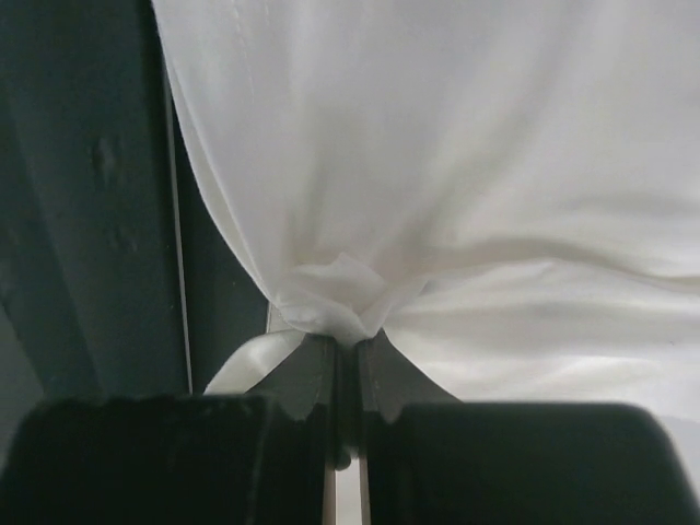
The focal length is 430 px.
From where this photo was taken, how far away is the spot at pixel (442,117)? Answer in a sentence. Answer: That's 133 mm.
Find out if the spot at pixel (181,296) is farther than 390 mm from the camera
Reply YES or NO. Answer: NO
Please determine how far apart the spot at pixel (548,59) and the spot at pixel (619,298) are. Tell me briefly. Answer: Straight line: 113 mm.
